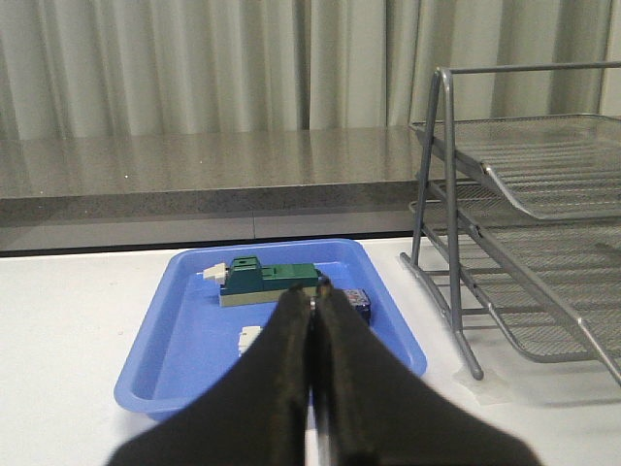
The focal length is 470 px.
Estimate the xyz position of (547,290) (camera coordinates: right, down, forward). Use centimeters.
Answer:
(15.6, 5.2, 31.7)

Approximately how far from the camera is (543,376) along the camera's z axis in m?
0.436

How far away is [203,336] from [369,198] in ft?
1.163

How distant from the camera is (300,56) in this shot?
4.167 ft

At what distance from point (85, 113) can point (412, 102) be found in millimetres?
882

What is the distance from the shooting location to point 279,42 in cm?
125.0

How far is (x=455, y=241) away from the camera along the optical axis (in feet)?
1.541

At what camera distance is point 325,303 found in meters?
0.109

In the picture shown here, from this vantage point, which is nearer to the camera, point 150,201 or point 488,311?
point 488,311

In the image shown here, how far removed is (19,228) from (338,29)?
89.3 cm

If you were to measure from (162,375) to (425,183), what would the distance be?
0.357 metres

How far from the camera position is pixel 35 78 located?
124.4 centimetres

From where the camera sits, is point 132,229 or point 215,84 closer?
point 132,229

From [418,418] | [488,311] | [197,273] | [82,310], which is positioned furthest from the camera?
[197,273]

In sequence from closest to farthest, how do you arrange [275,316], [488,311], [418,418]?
1. [418,418]
2. [275,316]
3. [488,311]

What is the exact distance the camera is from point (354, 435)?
0.208 feet

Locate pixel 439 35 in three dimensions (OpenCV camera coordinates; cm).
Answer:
(33.6, -46.2, 125.9)

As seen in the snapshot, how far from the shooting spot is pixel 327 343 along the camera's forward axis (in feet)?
0.313

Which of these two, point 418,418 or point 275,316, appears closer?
point 418,418

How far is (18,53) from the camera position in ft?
3.971

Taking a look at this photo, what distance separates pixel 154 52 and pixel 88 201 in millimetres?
682

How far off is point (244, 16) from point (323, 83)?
26.2cm

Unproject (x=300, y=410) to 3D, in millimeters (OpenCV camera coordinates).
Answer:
(-2, 33, 80)
